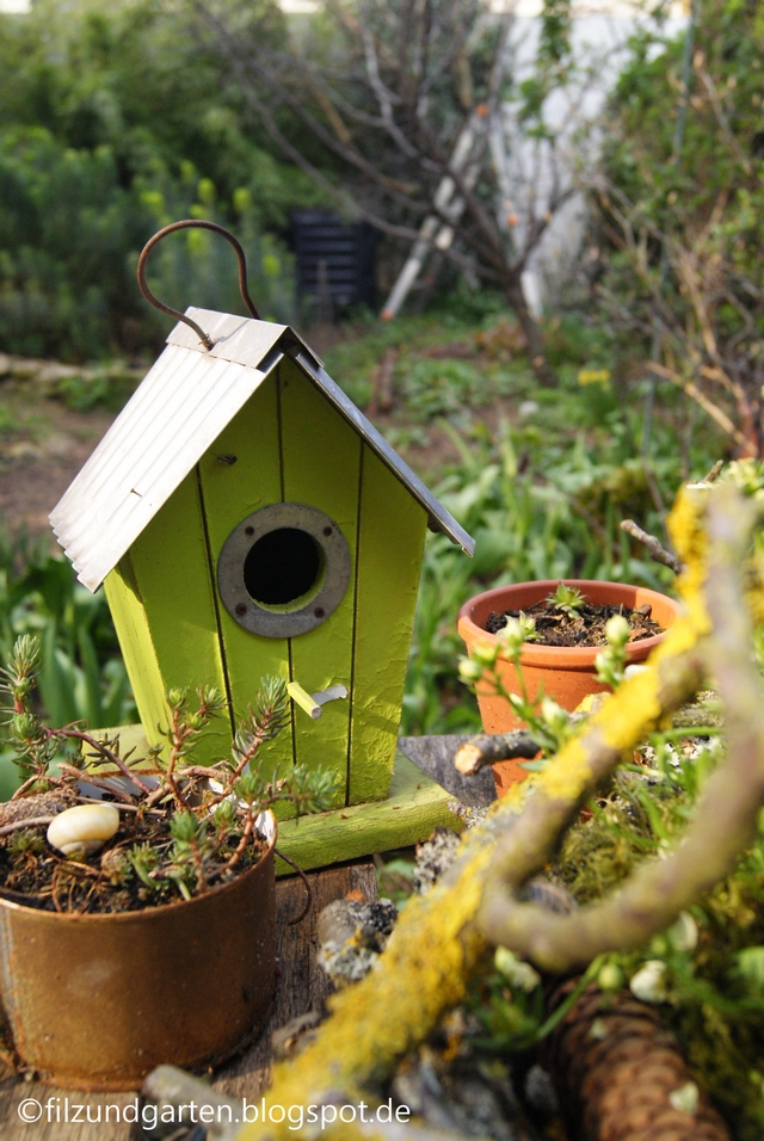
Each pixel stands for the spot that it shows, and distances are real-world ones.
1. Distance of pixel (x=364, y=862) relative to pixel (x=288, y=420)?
8.3 inches.
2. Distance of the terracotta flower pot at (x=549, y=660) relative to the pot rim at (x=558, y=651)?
0.2 inches.
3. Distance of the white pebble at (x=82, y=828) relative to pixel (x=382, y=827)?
7.6 inches.
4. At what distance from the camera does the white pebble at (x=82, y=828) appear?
19.2 inches.
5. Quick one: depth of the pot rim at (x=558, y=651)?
23.4 inches.
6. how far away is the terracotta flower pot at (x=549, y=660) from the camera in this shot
23.4 inches.
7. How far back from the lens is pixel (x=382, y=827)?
25.3 inches.
